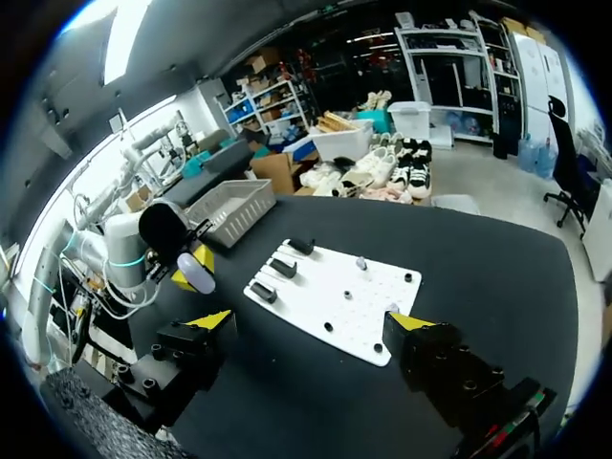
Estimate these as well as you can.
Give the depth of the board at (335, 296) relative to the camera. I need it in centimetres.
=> 31.6 cm
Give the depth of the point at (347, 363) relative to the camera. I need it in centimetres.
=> 23.7 cm
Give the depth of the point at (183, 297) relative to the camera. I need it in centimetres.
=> 44.9 cm
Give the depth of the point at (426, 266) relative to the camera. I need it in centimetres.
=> 30.1 cm
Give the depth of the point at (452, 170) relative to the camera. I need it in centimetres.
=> 170.2 cm
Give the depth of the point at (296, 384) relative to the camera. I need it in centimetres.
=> 23.4 cm
